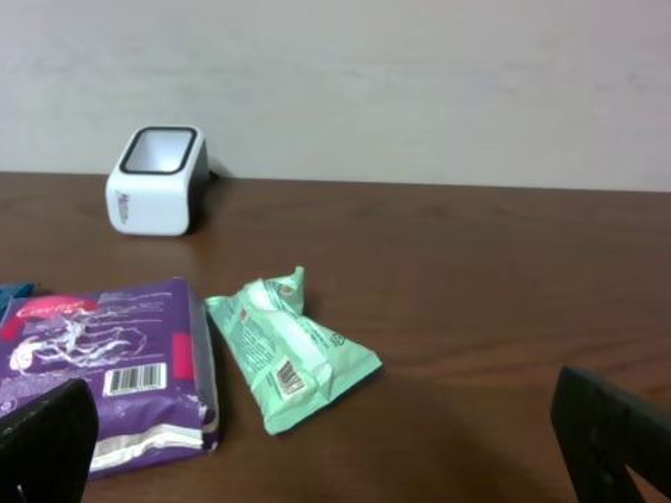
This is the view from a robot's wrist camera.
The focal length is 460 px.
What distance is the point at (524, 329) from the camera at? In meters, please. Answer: 0.364 m
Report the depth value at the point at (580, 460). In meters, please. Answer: 0.090 m
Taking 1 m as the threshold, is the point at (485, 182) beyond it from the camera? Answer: no
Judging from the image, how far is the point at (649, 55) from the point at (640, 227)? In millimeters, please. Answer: 190 mm
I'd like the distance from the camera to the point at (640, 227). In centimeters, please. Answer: 51.6 cm
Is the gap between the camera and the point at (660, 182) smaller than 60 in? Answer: yes
